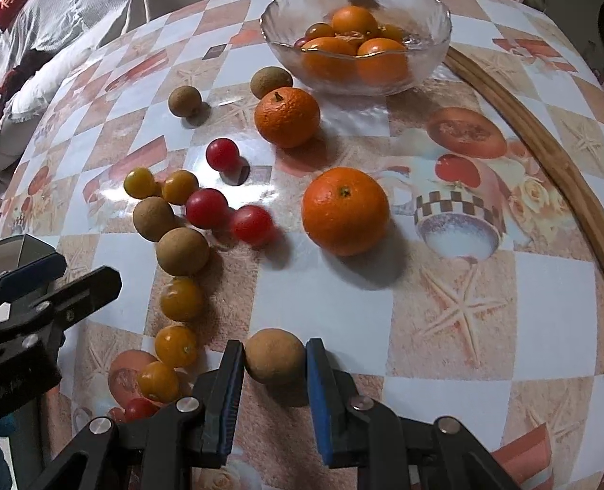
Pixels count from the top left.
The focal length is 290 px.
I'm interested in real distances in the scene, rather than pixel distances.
How far does pixel <250, 450> sit from pixel <423, 283>?
Answer:
Roughly 11.5 cm in a straight line.
Give the depth of pixel <347, 469> relative to the camera.
Answer:
Its depth is about 10.2 cm.
How far back from pixel <423, 283> is pixel <163, 150> along the optical axis?
Answer:
6.5 cm behind.
